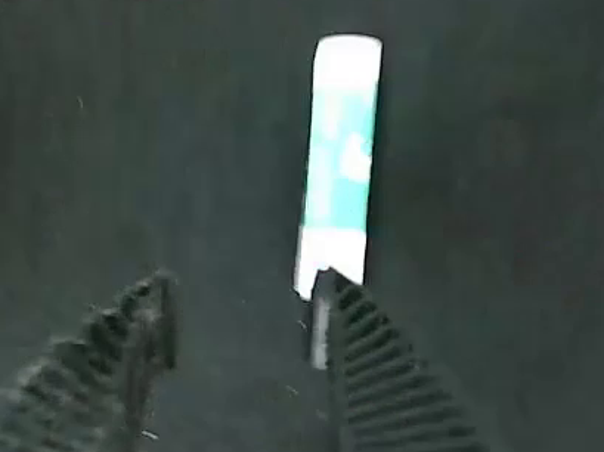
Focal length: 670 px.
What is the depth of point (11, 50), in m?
0.205
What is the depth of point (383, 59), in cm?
21.9
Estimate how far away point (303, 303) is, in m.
0.219
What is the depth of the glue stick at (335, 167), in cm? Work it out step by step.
True size ≈ 1.9 cm
Edge pixels: (308, 165), (371, 171)
Size in the image = √((371 − 308)² + (171 − 165)²) = 63 px
Depth = focal length × true size / size in the image = 670 × 1.9 / 63 = 20.2 cm
